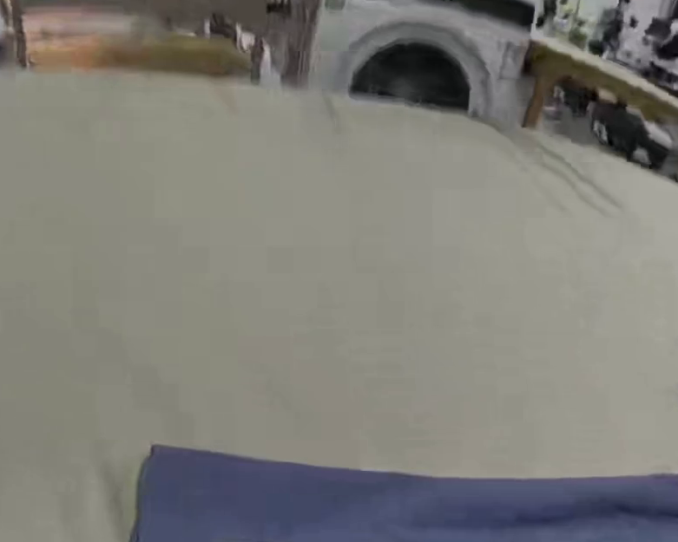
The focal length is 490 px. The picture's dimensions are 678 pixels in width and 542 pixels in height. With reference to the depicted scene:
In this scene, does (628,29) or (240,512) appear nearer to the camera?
(240,512)

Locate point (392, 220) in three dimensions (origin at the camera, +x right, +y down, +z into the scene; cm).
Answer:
(5.3, -4.9, 48.4)

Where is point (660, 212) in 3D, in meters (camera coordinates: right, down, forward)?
(0.596, -0.120, 0.805)

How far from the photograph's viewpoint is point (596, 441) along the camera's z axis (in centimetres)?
31.2

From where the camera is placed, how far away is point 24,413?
0.21m

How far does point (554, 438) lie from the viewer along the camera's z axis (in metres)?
0.30

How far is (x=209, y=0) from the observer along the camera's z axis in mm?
1166

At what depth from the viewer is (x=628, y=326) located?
44.9 cm

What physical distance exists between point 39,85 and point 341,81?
2.609 ft

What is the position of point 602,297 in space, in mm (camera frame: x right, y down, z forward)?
(276, 21, 476)

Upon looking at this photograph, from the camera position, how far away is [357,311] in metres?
0.35

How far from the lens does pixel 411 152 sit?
665 mm

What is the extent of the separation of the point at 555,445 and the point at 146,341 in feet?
0.90

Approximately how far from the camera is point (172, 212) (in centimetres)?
40.5

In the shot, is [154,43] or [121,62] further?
[154,43]

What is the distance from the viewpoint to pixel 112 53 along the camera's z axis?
140.6cm

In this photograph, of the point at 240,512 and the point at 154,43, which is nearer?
the point at 240,512

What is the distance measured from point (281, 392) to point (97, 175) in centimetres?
29.8

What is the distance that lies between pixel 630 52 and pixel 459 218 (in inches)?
206.82

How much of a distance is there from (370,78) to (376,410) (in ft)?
3.82

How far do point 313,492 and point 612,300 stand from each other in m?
0.40

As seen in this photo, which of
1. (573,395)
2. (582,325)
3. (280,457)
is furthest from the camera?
(582,325)

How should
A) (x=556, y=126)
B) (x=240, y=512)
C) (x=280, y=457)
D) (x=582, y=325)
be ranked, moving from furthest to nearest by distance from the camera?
(x=556, y=126)
(x=582, y=325)
(x=280, y=457)
(x=240, y=512)
